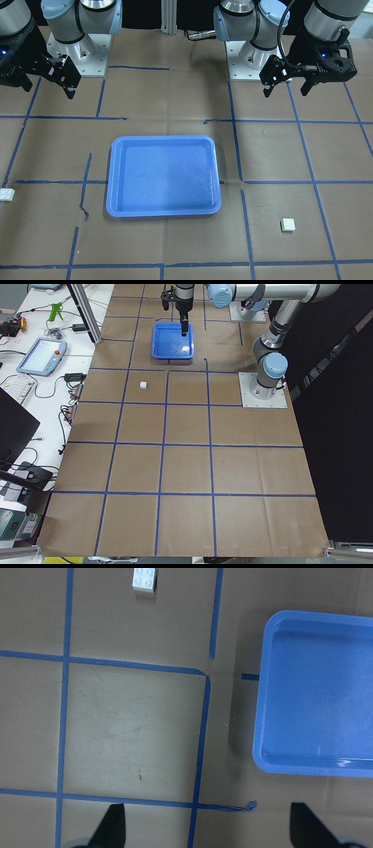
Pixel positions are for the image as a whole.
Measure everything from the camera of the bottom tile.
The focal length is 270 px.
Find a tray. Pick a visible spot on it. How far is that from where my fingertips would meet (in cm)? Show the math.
Where the fingertips would meet: at (208, 806), depth ~ 16.0 cm
Tray: at (318, 693), depth ~ 47.1 cm
Ahead = object depth - fingertip depth = 47.1 - 16.0 = 31.1 cm
Right of the fingertips ~ 21.5 cm
Down from the fingertips ~ -8.5 cm
Distance = sqrt(ahead**2 + right**2 + down**2) = sqrt(31.1**2 + 21.5**2 + (-8.5)**2) = 38.8 cm
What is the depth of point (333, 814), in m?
0.501
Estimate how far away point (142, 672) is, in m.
0.457
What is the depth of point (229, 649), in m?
0.458
